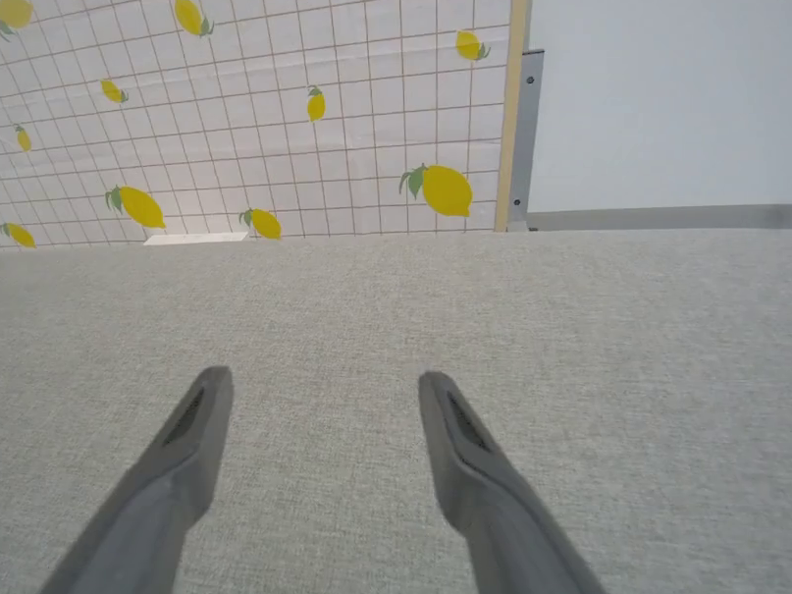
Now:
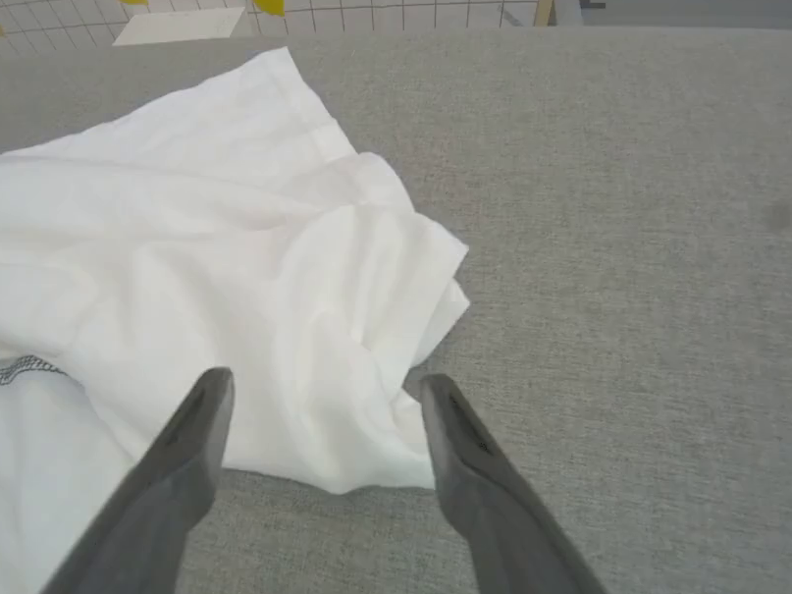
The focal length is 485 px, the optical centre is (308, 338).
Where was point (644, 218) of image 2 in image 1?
[620, 371]
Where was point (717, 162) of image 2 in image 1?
[677, 324]
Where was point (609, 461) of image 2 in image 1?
out of view
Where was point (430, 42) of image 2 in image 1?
[403, 241]
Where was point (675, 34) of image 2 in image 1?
[614, 232]
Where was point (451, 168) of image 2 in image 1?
[430, 332]
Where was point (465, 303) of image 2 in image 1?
hidden
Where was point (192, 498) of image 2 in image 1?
on the gripper
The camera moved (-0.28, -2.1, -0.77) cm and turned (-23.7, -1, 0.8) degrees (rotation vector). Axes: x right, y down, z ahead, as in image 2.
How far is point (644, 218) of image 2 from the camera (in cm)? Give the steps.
In image 1: (620, 371)
Lens distortion: small
Corrected for the turn = (620, 371) rotated by (23.7, 1, -0.8) degrees = (651, 157)
Shift in y = 157 - 218 = -61 px
Pixels from centre = 157 - 338 = -181 px
Depth = (focal length * move down - pixels from centre * move ahead) / shift = (485 * (-2.1) - (-181) * (-0.77)) / (-61) = (-1018.5 - 139.37) / (-61) = -1157.87 / (-61) = 19.0 cm
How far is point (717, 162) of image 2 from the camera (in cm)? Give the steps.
In image 1: (677, 324)
Lens distortion: too large to triangulate
Estimated depth ~ 21.0 cm
